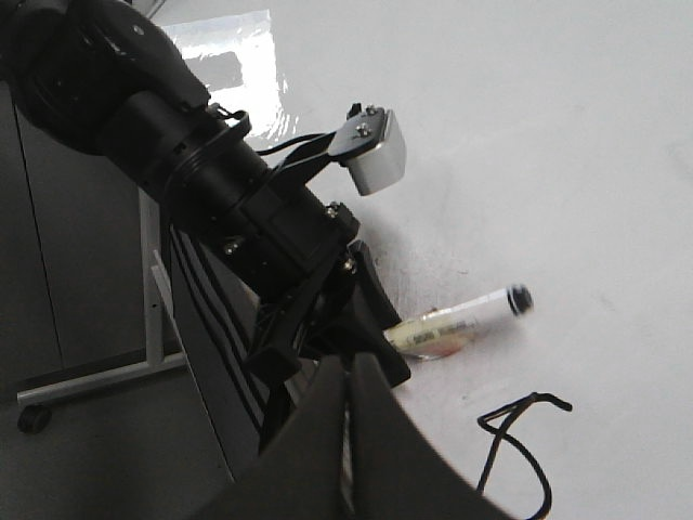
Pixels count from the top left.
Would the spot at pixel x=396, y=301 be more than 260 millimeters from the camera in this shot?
yes
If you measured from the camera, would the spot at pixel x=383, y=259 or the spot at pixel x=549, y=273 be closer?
the spot at pixel x=549, y=273
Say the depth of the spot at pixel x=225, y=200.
275 millimeters
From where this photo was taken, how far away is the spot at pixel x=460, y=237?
349 millimeters
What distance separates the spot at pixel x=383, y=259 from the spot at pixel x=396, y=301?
36 millimeters
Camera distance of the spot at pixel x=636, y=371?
262 millimeters
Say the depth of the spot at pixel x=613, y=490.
249 millimeters
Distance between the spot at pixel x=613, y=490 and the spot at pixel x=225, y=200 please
234 millimeters
